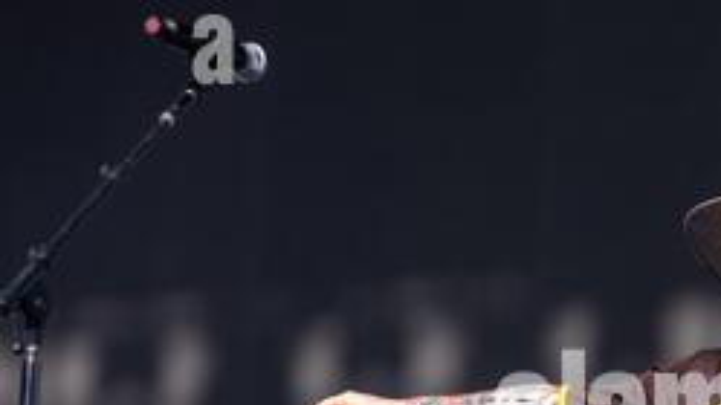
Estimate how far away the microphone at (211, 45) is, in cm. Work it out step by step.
Edges: (145, 19), (267, 70)
Physical size across the view ≈ 26.5 cm
Apparent size = √((267 − 145)² + (70 − 19)²) = 132 px
Focal length ≈ 5410 px
Depth = focal length × physical size ÷ apparent size = 5410 × 26.5 ÷ 132 = 1086.1 cm
